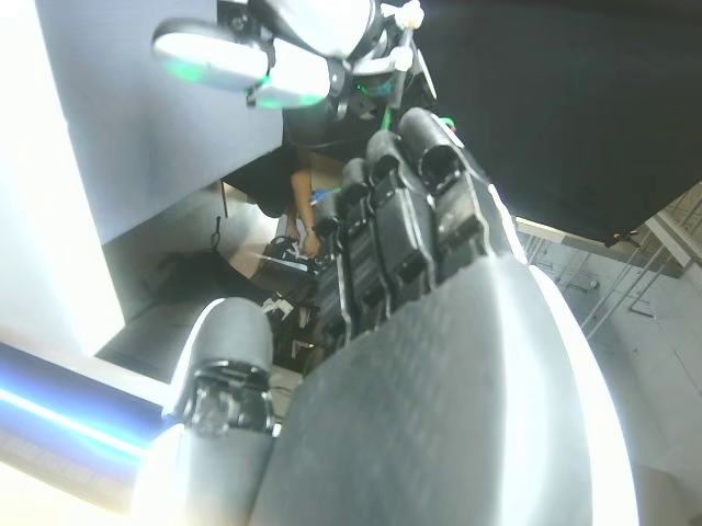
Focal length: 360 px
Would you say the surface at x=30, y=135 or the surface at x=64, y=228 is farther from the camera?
The more distant is the surface at x=64, y=228.

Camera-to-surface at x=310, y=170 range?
99.6cm.

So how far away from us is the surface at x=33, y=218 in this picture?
Around 22.5cm.

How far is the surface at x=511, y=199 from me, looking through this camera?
Roughly 100.4cm from the viewpoint.

